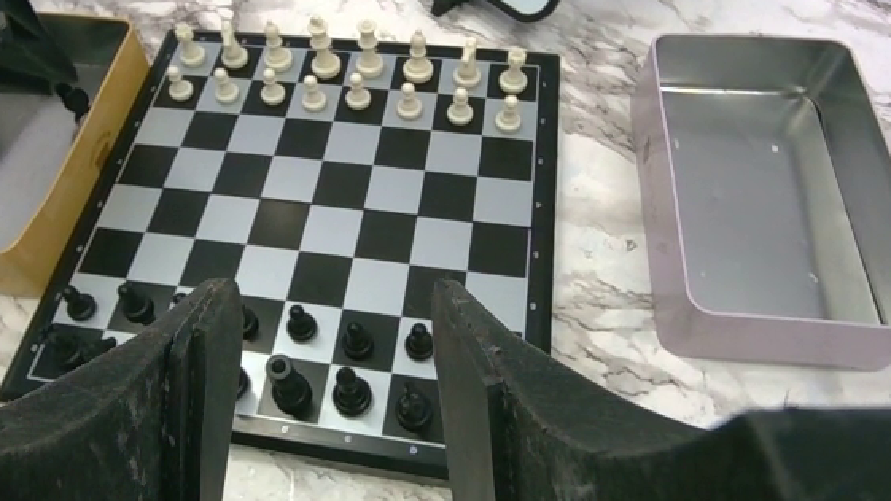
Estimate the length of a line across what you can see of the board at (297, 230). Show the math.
True size ~ 27.7 cm
Edges: (95, 193), (551, 278)
Size in pixels = sqrt((551 - 95)**2 + (278 - 193)**2) = 464 px
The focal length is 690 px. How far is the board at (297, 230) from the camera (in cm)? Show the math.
Depth = focal length * true size / size in pixels = 690 * 27.7 / 464 = 41.2 cm
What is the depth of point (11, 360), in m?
0.388
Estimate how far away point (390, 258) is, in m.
0.385
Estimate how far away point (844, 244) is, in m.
0.383
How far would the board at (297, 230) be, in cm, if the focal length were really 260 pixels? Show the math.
Depth = focal length * true size / size in pixels = 260 * 27.7 / 464 = 15.5 cm
